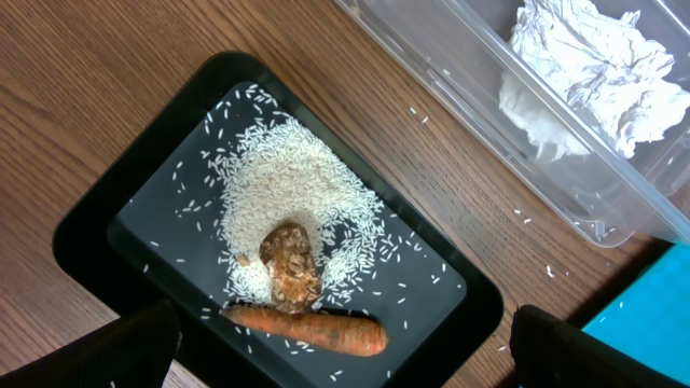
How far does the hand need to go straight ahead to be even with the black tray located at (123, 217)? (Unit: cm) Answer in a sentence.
Along the gripper's pointing direction, the black tray located at (123, 217) lies ahead of the fingertips by 15.6 centimetres.
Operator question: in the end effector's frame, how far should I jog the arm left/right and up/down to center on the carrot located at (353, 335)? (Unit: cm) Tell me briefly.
You'd move 0.6 centimetres right and 13.4 centimetres down.
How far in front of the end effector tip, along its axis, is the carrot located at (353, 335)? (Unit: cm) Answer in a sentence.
Along the gripper's pointing direction, the carrot located at (353, 335) lies ahead of the fingertips by 11.5 centimetres.
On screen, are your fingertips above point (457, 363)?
Yes.
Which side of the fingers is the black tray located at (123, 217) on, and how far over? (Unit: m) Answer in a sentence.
The lateral move that lines the hand up with the black tray located at (123, 217) is 0.167 metres left.
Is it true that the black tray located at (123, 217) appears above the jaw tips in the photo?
Yes.
